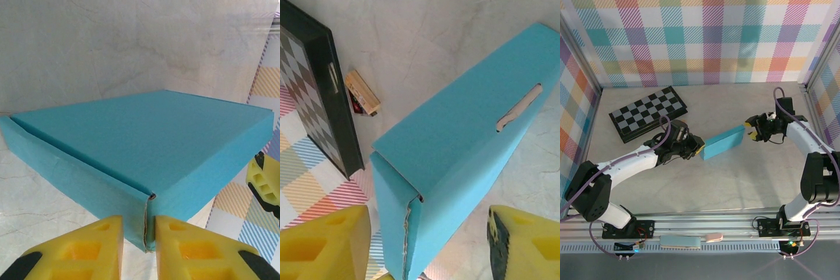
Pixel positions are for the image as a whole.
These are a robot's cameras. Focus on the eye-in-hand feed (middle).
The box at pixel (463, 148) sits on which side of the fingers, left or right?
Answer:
Right.
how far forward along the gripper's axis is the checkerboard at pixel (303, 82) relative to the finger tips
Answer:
About 38.0 centimetres, forward only.
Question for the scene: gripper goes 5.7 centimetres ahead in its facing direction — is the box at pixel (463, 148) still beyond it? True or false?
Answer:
False.
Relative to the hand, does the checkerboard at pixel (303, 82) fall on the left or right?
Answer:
Hmm, left.
